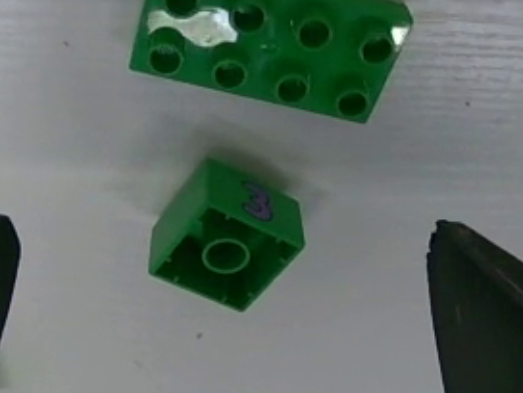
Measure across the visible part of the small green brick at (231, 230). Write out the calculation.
True span ≈ 3.5 cm
Edges: (199, 293), (257, 182)
Apparent span = √((257 - 199)² + (293 - 182)²) = 125 px
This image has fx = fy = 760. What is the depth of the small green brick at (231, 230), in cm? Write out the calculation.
Depth = focal length × true span / apparent span = 760 × 3.5 / 125 = 21.3 cm
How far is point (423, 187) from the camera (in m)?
0.223
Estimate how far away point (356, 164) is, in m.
0.217
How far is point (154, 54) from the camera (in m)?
0.182
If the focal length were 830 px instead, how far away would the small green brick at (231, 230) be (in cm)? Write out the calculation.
Depth = focal length × true span / apparent span = 830 × 3.5 / 125 = 23.2 cm
